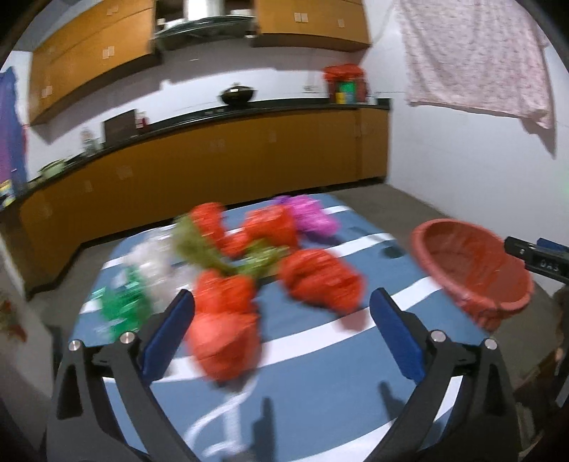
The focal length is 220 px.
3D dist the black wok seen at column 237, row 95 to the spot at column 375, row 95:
1.3 metres
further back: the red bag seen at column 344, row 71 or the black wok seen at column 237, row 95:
the red bag
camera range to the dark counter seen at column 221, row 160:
1.5 metres
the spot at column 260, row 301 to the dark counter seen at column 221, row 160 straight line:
1.4 metres
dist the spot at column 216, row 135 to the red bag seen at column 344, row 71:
1.4 metres
